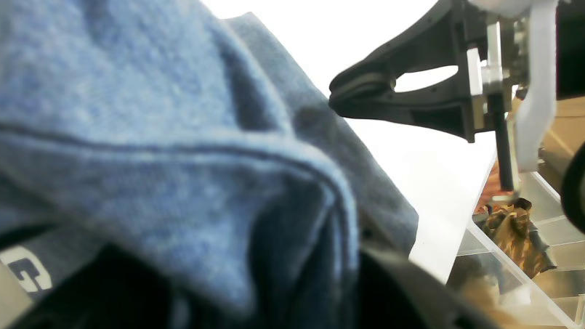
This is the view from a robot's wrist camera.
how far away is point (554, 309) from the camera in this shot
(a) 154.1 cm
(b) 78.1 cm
(a)
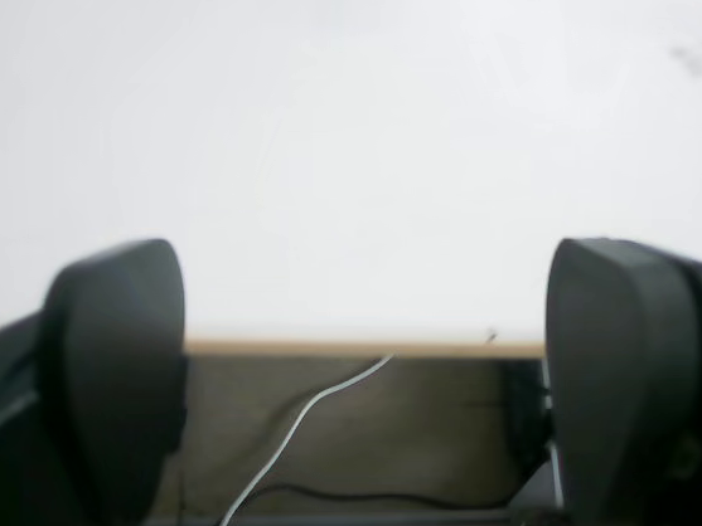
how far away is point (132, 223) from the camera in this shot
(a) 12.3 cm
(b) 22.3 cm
(b)
